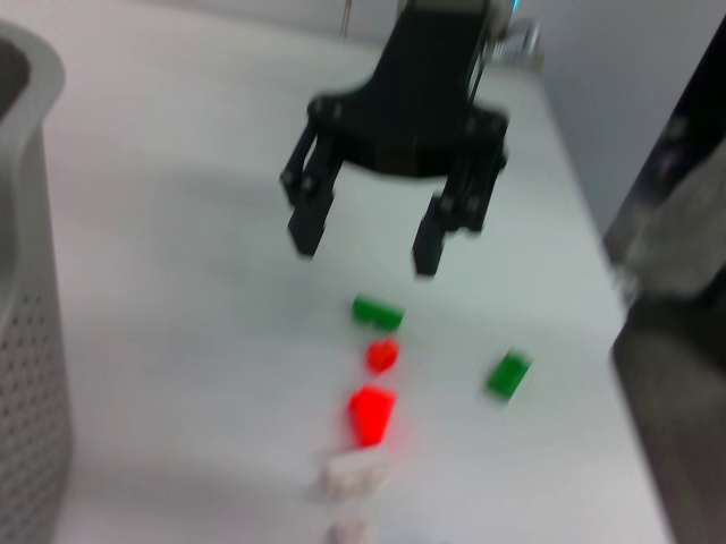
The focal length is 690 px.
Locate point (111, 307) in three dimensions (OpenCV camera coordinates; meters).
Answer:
(-0.143, 0.018, 0.407)

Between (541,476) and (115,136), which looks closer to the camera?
(541,476)

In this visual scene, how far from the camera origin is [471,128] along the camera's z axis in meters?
0.293

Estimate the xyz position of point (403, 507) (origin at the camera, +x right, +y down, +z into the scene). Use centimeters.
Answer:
(2.4, 11.4, 34.4)

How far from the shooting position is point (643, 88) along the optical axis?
78.6 cm

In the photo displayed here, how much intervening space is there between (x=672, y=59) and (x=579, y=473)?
563 millimetres

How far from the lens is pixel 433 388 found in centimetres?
40.6

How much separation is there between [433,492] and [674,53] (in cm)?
61.8

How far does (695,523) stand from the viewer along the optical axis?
1.185 meters

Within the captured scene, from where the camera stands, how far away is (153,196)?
493 millimetres

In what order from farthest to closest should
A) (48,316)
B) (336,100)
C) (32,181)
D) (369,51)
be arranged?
1. (369,51)
2. (336,100)
3. (48,316)
4. (32,181)

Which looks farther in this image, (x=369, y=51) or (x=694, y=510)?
(x=694, y=510)

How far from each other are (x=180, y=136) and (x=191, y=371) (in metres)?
0.246

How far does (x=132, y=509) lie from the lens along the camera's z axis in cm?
31.9

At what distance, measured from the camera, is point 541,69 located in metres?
0.779

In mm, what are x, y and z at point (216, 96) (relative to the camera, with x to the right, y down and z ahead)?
(-124, -160, 617)

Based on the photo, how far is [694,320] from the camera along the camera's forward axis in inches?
62.41

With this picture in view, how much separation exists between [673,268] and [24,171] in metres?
1.604

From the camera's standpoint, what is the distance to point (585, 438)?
398 mm

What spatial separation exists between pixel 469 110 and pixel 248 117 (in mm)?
339

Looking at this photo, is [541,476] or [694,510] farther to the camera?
[694,510]

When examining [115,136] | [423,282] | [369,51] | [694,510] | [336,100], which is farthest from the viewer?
[694,510]

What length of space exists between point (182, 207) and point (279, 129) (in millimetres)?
143
